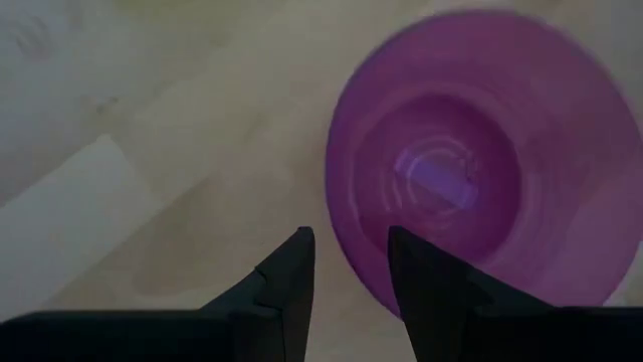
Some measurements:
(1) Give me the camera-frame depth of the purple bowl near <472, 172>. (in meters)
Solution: 0.154 m.
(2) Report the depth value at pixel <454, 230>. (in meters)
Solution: 0.151 m.
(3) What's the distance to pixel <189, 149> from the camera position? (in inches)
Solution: 5.7 in.
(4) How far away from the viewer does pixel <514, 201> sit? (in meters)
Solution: 0.153 m.
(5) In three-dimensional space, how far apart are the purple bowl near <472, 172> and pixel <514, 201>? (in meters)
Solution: 0.024 m.
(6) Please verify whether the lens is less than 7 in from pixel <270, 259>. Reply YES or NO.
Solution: YES.
